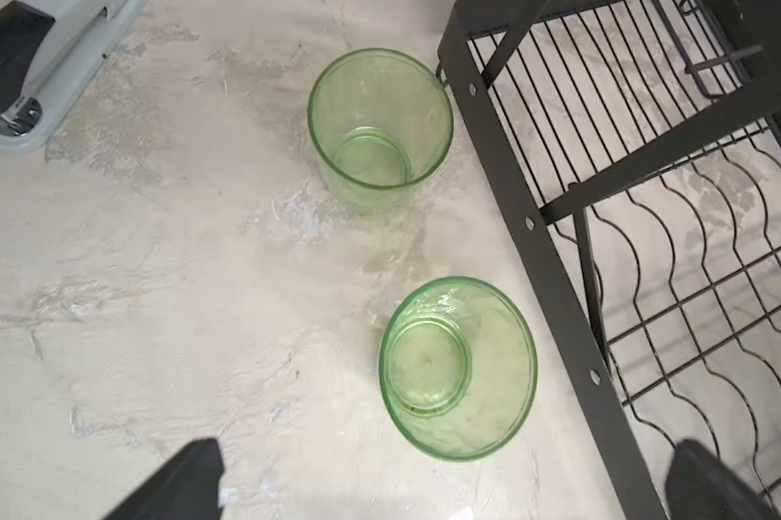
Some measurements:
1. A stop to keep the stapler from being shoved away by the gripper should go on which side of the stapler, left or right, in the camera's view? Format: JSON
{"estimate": "left"}
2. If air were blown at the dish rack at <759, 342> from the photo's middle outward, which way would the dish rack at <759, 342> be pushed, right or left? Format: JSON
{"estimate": "right"}
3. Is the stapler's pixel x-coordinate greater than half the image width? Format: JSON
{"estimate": "no"}
